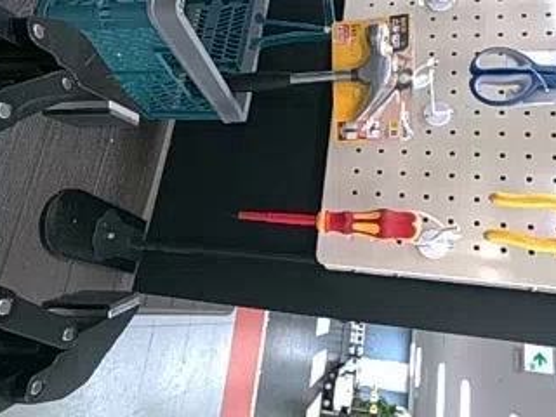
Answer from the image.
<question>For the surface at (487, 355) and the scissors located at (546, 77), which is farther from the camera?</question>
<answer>the surface at (487, 355)</answer>
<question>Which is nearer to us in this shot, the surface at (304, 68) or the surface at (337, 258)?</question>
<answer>the surface at (337, 258)</answer>
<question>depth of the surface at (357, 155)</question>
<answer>48.3 cm</answer>
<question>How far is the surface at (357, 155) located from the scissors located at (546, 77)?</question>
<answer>21.7 cm</answer>
